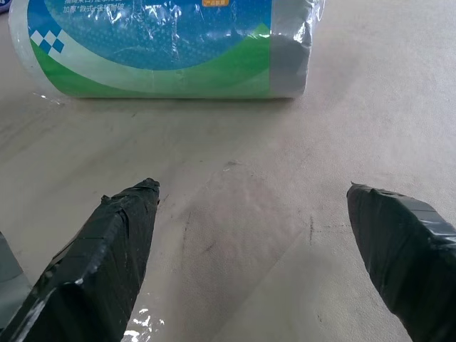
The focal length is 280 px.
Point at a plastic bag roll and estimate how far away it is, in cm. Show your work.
Position in the image: (164, 45)
Edges: (16, 49), (311, 49)
Size in the image = 311 - 16 = 295 px
Physical size ≈ 16.3 cm
Distance from the camera = focal length * physical size / size in the image = 280 * 16.3 / 295 = 15.5 cm
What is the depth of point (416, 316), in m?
0.07
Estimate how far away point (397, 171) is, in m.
0.13
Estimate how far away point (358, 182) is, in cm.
12.7
